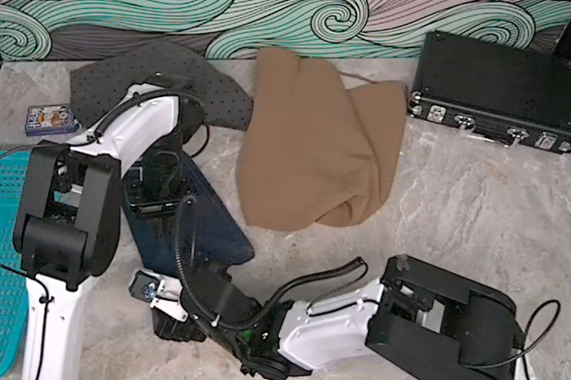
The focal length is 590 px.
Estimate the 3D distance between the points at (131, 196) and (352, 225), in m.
0.372
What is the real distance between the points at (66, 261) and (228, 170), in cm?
50.1
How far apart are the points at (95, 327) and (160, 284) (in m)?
0.190
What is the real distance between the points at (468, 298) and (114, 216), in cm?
34.7
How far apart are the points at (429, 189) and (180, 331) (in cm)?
49.8
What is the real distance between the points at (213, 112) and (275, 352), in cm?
51.7
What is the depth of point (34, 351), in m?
0.624
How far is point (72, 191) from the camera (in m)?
0.637
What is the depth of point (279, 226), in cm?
98.8
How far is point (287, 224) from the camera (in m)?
0.987
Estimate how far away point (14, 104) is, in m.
1.174
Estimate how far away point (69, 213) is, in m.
0.614
